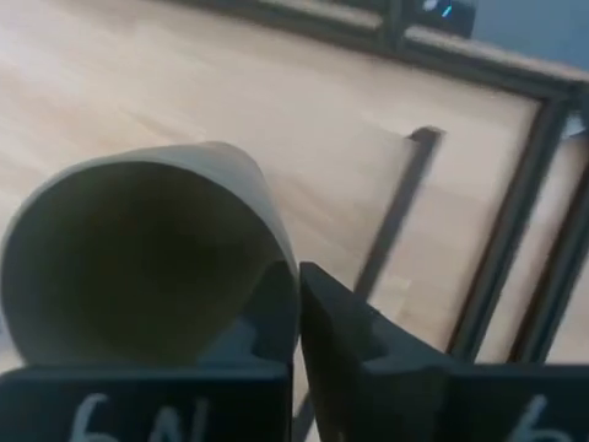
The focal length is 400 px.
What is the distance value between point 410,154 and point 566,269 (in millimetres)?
227

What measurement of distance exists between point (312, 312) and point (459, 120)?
0.357 m

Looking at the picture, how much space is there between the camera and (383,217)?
0.839 ft

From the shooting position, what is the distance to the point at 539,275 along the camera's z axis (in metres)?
0.392

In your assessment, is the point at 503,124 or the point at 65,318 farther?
the point at 503,124

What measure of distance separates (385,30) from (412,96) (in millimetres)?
66

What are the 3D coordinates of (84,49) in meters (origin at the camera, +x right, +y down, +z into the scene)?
(-0.146, -0.119, 0.263)

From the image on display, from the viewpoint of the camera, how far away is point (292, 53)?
398 millimetres

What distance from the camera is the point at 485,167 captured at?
39.4cm

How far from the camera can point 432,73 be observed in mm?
392

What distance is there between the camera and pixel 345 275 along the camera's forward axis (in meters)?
0.259

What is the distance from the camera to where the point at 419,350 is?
0.066 meters

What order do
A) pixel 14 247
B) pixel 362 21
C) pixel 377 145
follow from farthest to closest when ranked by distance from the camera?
pixel 362 21
pixel 377 145
pixel 14 247

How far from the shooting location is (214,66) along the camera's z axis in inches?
10.18

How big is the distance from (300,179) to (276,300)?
6.99 inches

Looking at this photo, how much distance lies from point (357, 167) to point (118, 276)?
0.161 meters

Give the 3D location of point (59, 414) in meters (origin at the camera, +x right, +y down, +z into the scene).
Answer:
(-0.022, 0.018, 0.035)

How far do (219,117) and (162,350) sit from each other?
16.9 centimetres

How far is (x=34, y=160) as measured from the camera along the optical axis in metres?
0.268

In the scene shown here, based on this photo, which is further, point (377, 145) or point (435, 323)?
point (435, 323)

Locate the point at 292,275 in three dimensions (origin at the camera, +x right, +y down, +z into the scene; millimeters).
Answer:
(-1, 13, 100)

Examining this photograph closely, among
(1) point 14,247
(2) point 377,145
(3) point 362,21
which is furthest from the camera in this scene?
(3) point 362,21

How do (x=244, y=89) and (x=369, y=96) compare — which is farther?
(x=369, y=96)
